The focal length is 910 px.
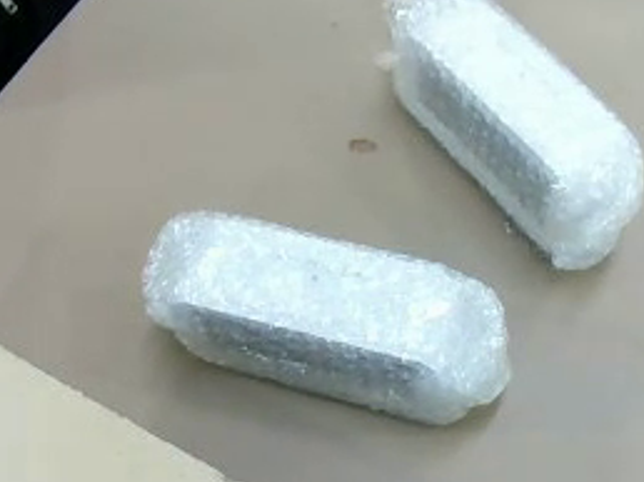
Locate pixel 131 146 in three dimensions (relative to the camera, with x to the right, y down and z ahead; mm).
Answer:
(-118, -60, 552)

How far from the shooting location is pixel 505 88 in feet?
1.478

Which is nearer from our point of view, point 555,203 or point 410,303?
point 410,303

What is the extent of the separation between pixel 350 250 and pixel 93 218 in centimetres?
18.8

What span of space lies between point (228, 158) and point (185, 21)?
0.122 metres

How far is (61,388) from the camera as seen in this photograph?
36.2 centimetres

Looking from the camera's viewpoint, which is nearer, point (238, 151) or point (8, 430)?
point (8, 430)

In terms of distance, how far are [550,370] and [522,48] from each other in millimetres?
170

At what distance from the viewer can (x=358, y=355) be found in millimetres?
397

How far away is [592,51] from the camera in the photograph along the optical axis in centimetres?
55.8

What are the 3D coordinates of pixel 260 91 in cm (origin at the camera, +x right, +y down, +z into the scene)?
(-3.8, -9.4, 56.2)

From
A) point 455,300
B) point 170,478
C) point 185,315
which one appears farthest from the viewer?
point 185,315

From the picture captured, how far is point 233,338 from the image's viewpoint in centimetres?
42.8

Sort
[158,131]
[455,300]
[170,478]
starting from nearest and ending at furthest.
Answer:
[170,478], [455,300], [158,131]

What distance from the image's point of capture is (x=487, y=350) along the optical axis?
0.396 meters

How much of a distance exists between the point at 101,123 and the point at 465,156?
0.754 ft

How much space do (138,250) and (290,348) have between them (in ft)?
0.467

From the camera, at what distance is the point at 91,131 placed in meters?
0.561

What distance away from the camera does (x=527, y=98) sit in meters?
0.446

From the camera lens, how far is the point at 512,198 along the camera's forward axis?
0.473 m

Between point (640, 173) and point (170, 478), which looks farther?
point (640, 173)

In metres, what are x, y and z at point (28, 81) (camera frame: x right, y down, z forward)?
(-0.198, -0.112, 0.588)

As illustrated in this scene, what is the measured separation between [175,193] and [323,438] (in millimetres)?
174
